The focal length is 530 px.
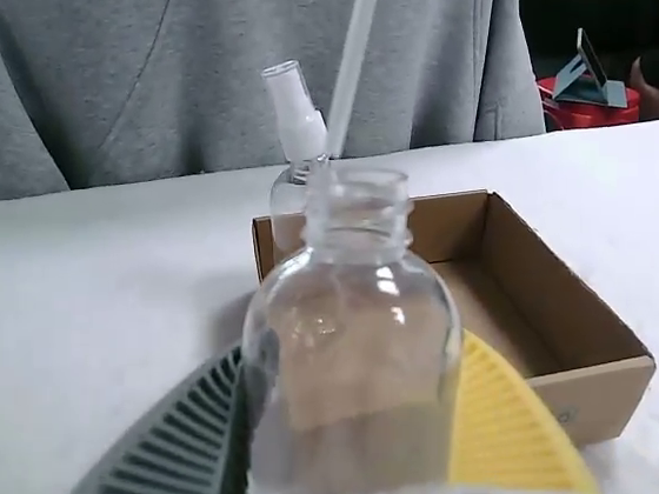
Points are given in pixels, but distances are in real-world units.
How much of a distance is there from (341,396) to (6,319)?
31.7 cm

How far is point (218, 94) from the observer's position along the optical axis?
442mm

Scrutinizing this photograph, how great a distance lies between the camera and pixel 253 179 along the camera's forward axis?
47.4cm

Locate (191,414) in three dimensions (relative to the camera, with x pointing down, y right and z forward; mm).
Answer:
(30, -25, 96)

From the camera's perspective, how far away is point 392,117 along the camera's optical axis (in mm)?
495

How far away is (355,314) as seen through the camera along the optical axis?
9.5 centimetres

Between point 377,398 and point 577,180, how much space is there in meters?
0.424

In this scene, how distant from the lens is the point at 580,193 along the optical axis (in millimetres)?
438

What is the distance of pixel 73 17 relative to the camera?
0.389 m

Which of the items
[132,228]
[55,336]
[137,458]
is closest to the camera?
[137,458]

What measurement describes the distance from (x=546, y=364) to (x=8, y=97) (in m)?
0.428

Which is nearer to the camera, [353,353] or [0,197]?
[353,353]

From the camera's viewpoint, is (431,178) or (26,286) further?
(431,178)

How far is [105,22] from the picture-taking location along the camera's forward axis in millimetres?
395

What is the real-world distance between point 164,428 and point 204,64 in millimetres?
385

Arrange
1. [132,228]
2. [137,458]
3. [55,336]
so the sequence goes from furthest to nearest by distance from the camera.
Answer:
[132,228], [55,336], [137,458]

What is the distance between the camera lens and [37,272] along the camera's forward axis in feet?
1.239

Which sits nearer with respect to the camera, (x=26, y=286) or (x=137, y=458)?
(x=137, y=458)

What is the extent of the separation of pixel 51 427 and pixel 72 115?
0.268 metres

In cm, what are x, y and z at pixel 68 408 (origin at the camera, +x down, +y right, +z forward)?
(8.3, -13.3, 27.7)

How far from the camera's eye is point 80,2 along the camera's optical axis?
15.12 inches

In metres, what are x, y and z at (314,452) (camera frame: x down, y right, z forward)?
(0.038, -0.003, 0.098)
